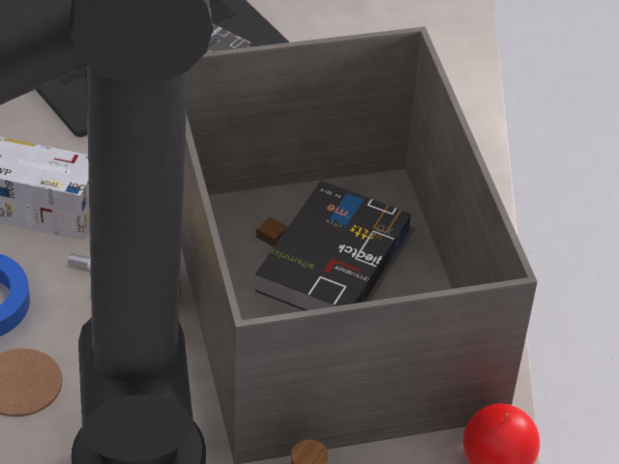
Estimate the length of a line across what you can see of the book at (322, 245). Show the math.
Physical span ≈ 12.2 cm
Edges: (290, 225), (377, 280)
Apparent span = √((377 - 290)² + (280 - 225)²) = 103 px
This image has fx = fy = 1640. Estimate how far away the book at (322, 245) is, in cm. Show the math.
Distance = focal length × physical span / apparent span = 1640 × 12.2 / 103 = 194.3 cm
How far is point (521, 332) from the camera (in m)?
1.65
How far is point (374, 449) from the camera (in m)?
1.72
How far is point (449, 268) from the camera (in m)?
1.88
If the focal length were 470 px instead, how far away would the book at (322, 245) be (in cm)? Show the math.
Distance = focal length × physical span / apparent span = 470 × 12.2 / 103 = 55.7 cm
